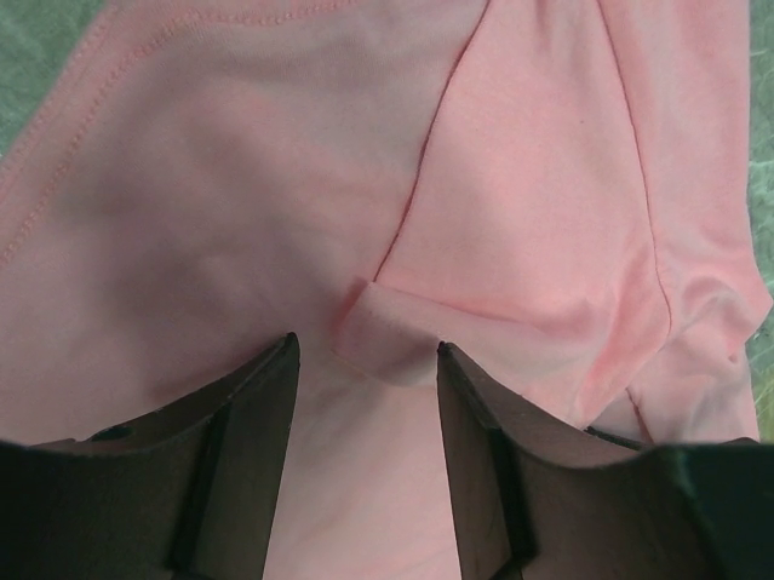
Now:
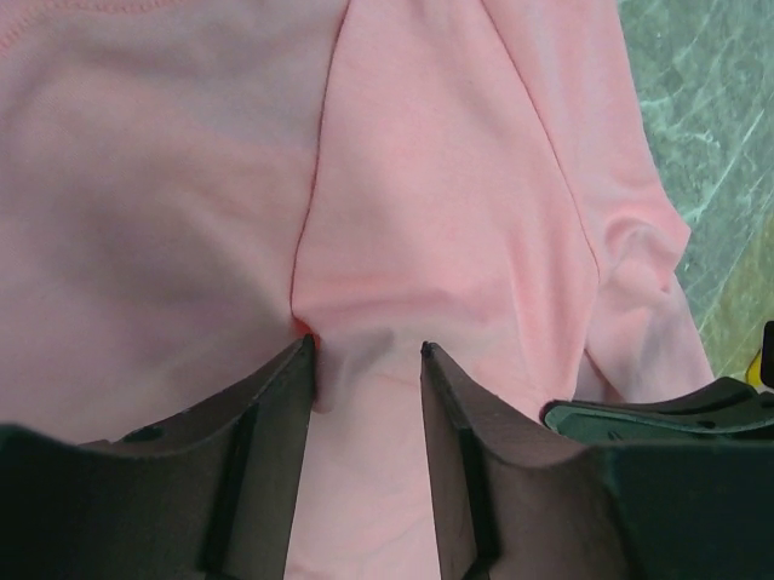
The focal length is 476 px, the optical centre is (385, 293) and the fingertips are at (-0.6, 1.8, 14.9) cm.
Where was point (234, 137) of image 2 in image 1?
[338, 154]
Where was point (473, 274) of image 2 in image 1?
[542, 310]
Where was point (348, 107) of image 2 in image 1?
[454, 134]
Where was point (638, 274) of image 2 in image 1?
[709, 339]
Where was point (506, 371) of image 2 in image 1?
[553, 402]
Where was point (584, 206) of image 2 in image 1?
[664, 254]
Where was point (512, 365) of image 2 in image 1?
[560, 398]
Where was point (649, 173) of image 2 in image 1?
[743, 236]
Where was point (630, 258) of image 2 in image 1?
[704, 322]
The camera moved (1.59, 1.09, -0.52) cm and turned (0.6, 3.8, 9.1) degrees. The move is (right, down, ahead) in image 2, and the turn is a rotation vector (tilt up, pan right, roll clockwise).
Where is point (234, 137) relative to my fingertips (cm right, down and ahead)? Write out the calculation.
Match in image 1: (338, 154)
Lens distortion: small
With the camera's turn undone = (338, 154) rotated by (-0.6, -3.8, -9.1) degrees = (285, 170)
Shift in x = 285 - 234 = 51 px
Pixels from centre = 285 - 385 = -100 px
Depth = (focal length * move right - pixels from centre * move ahead) / shift = (476 * 1.59 - (-100) * (-0.52)) / 51 = (756.84 - 52) / 51 = 704.84 / 51 = 13.8 cm
Right of the camera = (x - centre x) * depth / focal length = (234 - 385) * 13.8 / 476 = -4.4 cm
Down from the camera = (y - centre y) * depth / focal length = (137 - 293) * 13.8 / 476 = -4.5 cm
Offset = (right, down, depth) - fingertips = (-4.4, -4.5, 13.8) - (-0.6, 1.8, 14.9) = (-3.8, -6.3, -1.1) cm
Is that point where the fingertips would close? no
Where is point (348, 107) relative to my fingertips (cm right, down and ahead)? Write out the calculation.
Match in image 1: (454, 134)
Lens distortion: small
With the camera's turn undone = (454, 134) rotated by (-0.6, -3.8, -9.1) degrees = (397, 134)
Shift in x = 397 - 348 = 49 px
Pixels from centre = 397 - 385 = 12 px
Depth = (focal length * move right - pixels from centre * move ahead) / shift = (476 * 1.59 - 12 * (-0.52)) / 49 = (756.84 - (-6.24)) / 49 = 763.08 / 49 = 15.6 cm
Right of the camera = (x - centre x) * depth / focal length = (348 - 385) * 15.6 / 476 = -1.2 cm
Down from the camera = (y - centre y) * depth / focal length = (107 - 293) * 15.6 / 476 = -6.1 cm
Offset = (right, down, depth) - fingertips = (-1.2, -6.1, 15.6) - (-0.6, 1.8, 14.9) = (-0.6, -7.9, 0.7) cm
Is that point where the fingertips would close? no
